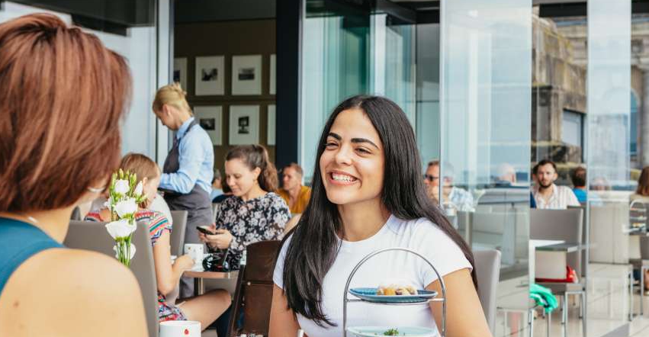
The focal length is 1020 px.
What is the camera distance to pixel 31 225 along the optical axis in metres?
1.12

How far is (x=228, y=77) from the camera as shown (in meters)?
12.4

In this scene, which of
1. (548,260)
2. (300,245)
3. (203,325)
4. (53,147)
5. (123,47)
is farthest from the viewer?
(123,47)

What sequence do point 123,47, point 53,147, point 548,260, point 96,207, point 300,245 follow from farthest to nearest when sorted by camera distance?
point 123,47 > point 548,260 > point 96,207 > point 300,245 > point 53,147

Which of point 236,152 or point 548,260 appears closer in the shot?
point 236,152

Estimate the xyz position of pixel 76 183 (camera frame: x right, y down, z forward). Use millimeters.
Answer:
(-269, 16, 1115)

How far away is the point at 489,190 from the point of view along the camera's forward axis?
213 inches

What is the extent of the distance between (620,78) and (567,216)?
115 cm

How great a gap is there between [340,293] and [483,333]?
1.08 ft

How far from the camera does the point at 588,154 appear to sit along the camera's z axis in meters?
7.05

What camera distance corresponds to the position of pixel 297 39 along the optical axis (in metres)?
10.6

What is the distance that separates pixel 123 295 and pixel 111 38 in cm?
729

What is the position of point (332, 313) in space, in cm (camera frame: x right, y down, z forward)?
(2, 32, 228)

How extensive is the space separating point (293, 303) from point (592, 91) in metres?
5.04

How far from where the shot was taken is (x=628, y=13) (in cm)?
765

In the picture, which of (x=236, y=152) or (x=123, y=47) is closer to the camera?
(x=236, y=152)

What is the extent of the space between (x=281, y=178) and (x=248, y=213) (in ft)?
13.1

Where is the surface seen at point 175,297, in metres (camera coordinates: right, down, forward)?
(-0.71, 0.61, 4.84)

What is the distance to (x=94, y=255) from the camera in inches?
42.4

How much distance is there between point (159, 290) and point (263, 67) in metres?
7.95

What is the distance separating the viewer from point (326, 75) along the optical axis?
36.4 feet

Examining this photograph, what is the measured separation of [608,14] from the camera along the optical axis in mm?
7241

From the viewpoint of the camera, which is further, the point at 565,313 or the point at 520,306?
the point at 565,313
